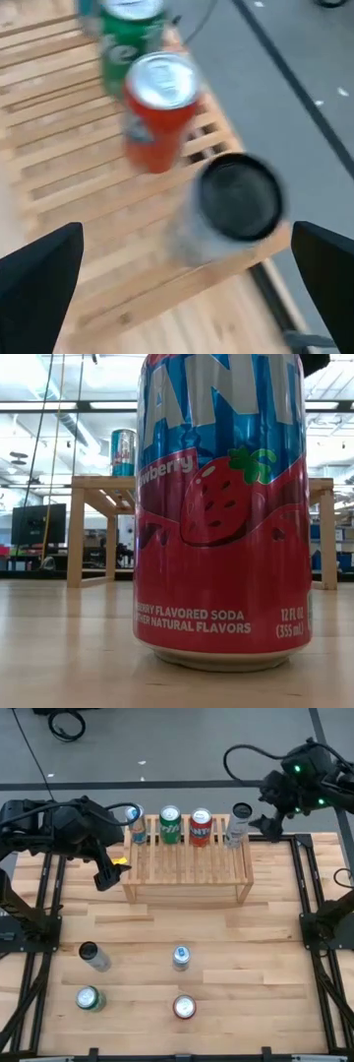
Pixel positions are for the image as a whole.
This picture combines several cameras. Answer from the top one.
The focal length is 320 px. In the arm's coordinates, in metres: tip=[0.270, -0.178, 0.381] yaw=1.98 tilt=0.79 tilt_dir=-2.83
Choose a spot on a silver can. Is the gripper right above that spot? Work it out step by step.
Silver can: pixel (228, 212)
Going straight down, the gripper lands at: (149, 291)
Gap right in the picture ~ 0.034 m
Gap up in the picture ~ 0.030 m
Picture right, in the arm's axes = (cos(yaw), sin(yaw)) = (cos(1.98), sin(1.98)) = (-0.398, 0.917)
Picture up, in the arm's axes = (-sin(yaw), cos(yaw)) = (-0.917, -0.398)
Move = gap right * picture right + gap up * picture up = 0.034 * (-0.398, 0.917) + 0.030 * (-0.917, -0.398) = (-0.041, 0.019) m
Goal = tip + move = (0.270, -0.178) + (-0.041, 0.019) = (0.229, -0.159) m
Length of the move = sqrt((-0.041)**2 + 0.019**2) = 0.045 m
Lined up (within 0.02 m)? 0.045 >= 0.02, so no
